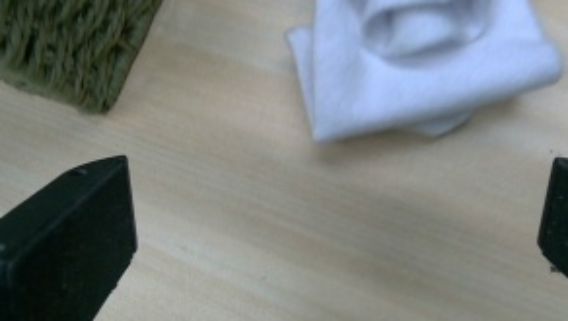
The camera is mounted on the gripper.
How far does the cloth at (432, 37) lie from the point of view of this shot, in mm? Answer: 139 mm
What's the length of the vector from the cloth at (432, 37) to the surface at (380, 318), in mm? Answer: 98 mm
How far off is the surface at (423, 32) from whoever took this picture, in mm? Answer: 139 mm
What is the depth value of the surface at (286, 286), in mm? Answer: 154 mm
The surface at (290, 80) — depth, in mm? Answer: 167 mm
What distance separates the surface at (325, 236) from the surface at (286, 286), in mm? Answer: 23 mm
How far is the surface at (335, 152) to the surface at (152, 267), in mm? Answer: 82 mm
